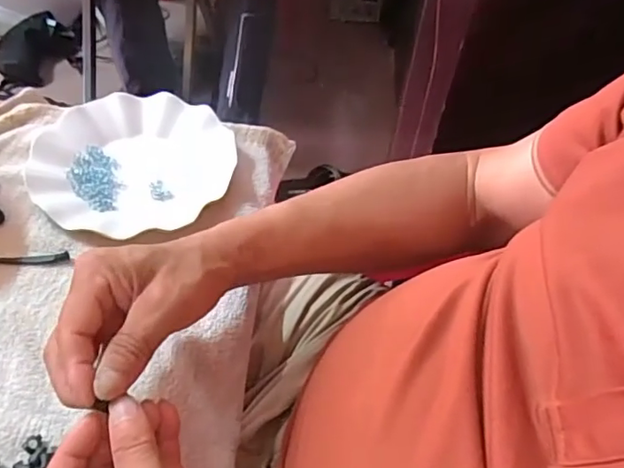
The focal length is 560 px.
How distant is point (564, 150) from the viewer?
0.344 metres

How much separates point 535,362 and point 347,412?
9.8cm

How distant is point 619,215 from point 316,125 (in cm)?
125.1

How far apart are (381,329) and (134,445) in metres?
0.152

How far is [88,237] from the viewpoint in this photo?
0.446m

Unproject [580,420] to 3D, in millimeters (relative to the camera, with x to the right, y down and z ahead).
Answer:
(111, 77, 239)

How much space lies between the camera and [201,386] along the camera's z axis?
1.272 feet

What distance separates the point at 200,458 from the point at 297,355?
0.429 ft

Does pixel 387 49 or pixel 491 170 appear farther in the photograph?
pixel 387 49

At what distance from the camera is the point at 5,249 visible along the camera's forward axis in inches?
17.85

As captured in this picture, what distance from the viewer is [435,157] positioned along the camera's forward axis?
463mm

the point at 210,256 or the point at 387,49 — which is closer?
the point at 210,256

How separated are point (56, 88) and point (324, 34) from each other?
725 millimetres

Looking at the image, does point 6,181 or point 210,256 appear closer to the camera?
point 210,256

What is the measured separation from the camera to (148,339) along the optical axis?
308 mm

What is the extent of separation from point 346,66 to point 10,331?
1246mm

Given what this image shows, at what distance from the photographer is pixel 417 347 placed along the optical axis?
0.306 meters

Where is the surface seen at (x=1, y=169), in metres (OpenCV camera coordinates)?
(-0.290, -0.060, 0.511)

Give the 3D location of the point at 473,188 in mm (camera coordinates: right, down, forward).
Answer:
(123, -34, 441)

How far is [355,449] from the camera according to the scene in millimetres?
287

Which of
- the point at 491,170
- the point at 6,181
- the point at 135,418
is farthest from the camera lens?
the point at 6,181

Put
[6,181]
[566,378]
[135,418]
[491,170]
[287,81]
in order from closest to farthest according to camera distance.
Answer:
[566,378] < [135,418] < [491,170] < [6,181] < [287,81]

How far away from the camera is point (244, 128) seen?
0.571 metres
